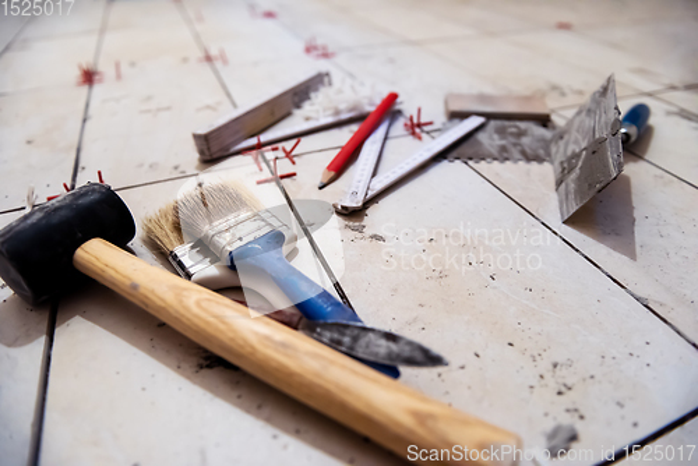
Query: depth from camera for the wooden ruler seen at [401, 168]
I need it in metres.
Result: 0.447 m
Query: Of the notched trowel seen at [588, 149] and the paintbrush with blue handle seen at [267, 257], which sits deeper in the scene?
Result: the notched trowel
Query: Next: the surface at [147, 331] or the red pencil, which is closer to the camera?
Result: the surface at [147, 331]
